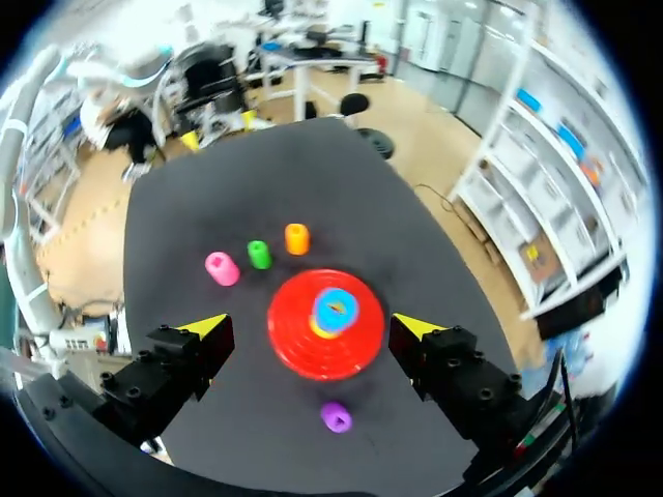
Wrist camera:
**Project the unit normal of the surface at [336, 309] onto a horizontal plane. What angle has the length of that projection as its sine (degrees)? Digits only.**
15

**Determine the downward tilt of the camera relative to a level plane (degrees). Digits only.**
61

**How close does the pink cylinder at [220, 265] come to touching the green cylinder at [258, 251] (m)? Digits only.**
0.023

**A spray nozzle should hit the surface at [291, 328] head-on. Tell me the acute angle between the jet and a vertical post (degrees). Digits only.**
3

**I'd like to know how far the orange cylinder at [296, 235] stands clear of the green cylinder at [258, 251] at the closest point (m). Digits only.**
0.033

